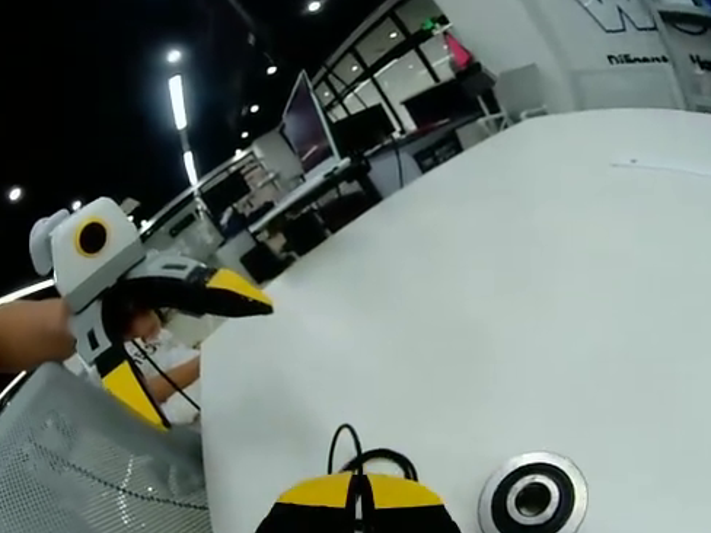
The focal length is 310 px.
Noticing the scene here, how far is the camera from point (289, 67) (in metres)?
3.100

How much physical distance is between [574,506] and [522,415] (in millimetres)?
56

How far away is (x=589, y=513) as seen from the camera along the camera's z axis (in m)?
0.061

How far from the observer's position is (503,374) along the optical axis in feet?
0.480

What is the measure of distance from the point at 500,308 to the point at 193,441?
0.323m

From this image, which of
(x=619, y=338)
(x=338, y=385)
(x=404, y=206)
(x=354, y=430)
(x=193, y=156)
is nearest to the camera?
(x=619, y=338)

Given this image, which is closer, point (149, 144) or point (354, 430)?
point (354, 430)

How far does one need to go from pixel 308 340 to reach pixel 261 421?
96mm

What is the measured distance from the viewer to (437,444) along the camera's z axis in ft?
0.429

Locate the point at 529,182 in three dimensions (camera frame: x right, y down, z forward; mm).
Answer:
(229, -121, 355)

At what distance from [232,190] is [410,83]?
2.208 metres

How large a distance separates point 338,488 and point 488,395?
10.0cm

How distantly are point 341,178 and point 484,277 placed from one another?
1.654ft

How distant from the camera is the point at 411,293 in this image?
268 mm

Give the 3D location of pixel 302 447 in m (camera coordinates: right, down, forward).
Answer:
(-0.036, 0.116, 0.173)

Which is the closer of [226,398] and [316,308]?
[226,398]

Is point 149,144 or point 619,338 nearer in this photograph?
point 619,338

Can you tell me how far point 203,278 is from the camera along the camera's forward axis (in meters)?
0.184

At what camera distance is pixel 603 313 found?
13.8 centimetres

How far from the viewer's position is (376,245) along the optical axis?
0.421 m

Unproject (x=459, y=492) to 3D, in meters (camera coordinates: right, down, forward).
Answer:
(0.046, 0.097, 0.102)

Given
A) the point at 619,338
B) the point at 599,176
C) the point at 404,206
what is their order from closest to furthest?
1. the point at 619,338
2. the point at 599,176
3. the point at 404,206

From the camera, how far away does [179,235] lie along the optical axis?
12.269 ft
